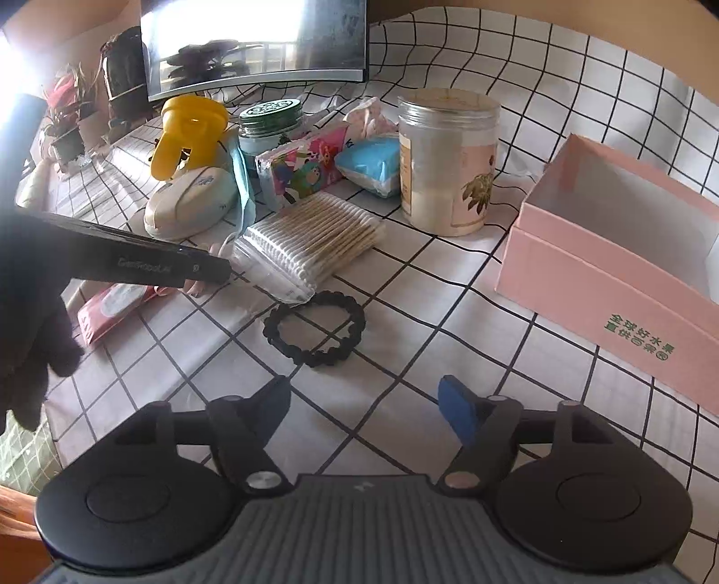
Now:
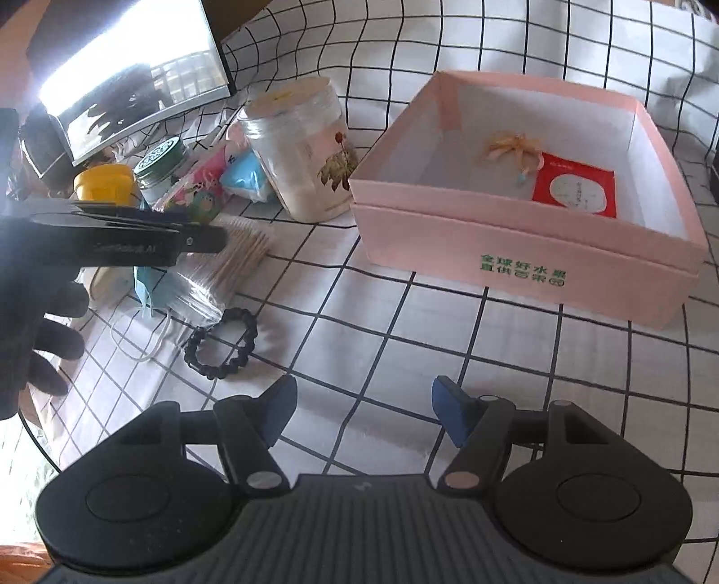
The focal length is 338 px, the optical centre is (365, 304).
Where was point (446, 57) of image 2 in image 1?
[574, 122]
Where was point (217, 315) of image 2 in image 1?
[307, 294]
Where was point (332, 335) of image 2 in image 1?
[453, 353]
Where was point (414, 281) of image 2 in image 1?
[535, 322]
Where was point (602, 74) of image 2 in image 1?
[701, 183]
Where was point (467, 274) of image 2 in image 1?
[586, 328]
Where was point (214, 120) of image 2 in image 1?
[321, 102]
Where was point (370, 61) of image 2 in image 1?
[504, 101]
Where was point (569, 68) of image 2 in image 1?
[674, 168]
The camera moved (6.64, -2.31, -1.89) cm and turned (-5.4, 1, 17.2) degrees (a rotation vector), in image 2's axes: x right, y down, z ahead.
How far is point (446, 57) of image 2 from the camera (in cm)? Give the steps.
In image 1: (574, 122)
Lens distortion: too large to triangulate
Depth: about 27.5 cm
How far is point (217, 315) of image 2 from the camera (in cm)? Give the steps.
In image 1: (307, 294)
Lens distortion: too large to triangulate
Depth: about 23.0 cm
